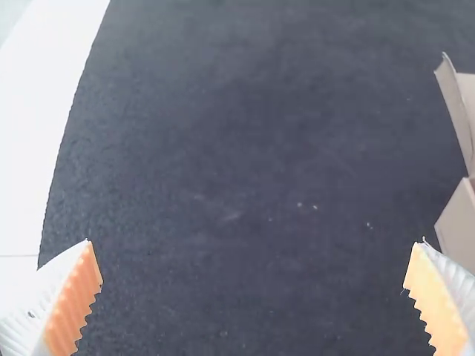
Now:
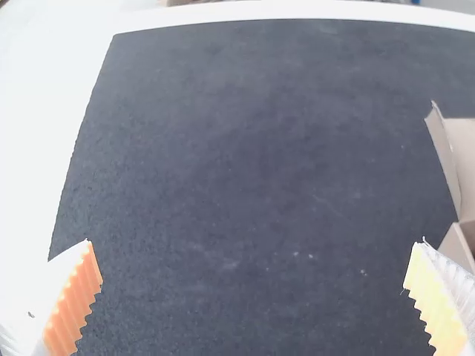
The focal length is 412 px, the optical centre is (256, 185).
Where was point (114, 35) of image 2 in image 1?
out of view
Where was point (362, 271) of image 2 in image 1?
[368, 224]
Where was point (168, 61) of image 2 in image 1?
[169, 14]
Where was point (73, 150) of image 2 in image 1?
[72, 104]
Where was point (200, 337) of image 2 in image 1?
[201, 291]
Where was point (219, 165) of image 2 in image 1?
[221, 114]
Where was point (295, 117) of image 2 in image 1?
[299, 67]
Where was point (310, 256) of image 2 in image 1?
[315, 207]
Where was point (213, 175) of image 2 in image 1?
[215, 124]
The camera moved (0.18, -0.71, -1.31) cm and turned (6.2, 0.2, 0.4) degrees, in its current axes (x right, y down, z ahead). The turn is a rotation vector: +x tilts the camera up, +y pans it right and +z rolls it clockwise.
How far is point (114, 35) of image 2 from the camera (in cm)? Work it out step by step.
In image 1: out of view, so can't triangulate
Depth by eye ≈ 82.4 cm
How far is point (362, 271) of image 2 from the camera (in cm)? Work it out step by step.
In image 1: (368, 224)
Lens distortion: too large to triangulate
Depth by eye ≈ 41.6 cm
